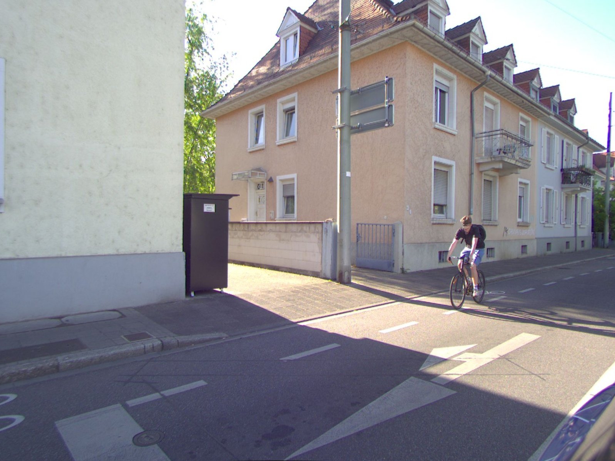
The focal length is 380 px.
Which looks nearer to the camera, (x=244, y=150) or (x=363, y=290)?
(x=363, y=290)

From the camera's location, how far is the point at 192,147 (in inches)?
1189

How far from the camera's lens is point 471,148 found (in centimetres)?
1550

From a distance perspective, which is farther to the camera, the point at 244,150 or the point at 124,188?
the point at 244,150

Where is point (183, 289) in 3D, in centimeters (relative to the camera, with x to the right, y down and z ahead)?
(-256, 118, 771)

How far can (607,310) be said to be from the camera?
7624 mm

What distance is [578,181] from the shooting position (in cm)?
2417

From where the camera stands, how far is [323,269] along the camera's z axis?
10.2 meters

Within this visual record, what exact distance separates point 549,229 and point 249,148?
1737cm

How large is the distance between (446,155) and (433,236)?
115 inches

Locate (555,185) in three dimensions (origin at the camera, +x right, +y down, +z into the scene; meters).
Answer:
(14.31, -2.52, 23.27)

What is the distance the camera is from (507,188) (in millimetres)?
18228

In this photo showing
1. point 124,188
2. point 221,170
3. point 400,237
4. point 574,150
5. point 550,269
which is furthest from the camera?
point 574,150

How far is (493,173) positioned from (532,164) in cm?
458

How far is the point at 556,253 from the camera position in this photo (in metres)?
21.9

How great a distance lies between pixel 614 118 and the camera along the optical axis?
32.7 metres

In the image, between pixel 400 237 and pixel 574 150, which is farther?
pixel 574 150

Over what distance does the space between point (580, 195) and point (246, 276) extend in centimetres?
2652

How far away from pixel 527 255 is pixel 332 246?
14275 millimetres

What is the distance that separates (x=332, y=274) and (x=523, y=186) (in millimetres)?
14805

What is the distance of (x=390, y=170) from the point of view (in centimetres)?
1277

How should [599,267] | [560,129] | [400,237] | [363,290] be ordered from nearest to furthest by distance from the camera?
[363,290] < [400,237] < [599,267] < [560,129]

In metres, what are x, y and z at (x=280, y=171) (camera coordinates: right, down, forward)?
(-1.19, -2.50, 16.68)
